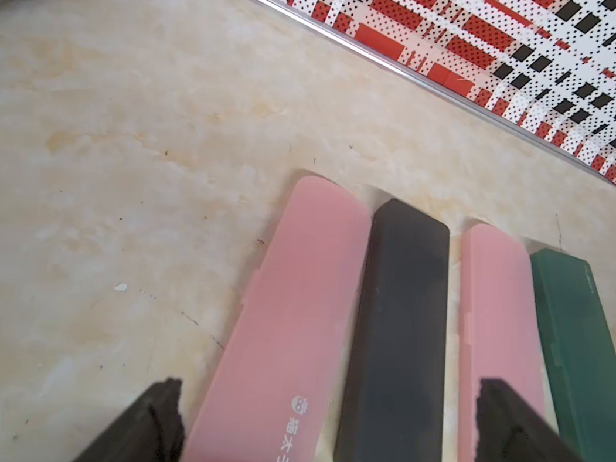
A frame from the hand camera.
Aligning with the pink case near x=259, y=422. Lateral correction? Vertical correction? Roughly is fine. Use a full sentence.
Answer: The planar move that aligns the end effector with the pink case near x=259, y=422 is 4 centimetres to the left and 15 centimetres down.
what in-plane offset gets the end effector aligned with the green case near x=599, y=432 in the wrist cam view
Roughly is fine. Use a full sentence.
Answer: The alignment correction needed for the green case near x=599, y=432 in the gripper frame is 23 centimetres to the right and 24 centimetres down.
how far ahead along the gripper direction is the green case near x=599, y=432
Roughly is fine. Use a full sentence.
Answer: Only counting the approach direction, the green case near x=599, y=432 is forward of the fingertip plane by 14 centimetres.
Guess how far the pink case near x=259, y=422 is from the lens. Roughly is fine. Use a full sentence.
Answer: The camera is separated from the pink case near x=259, y=422 by 24 centimetres.
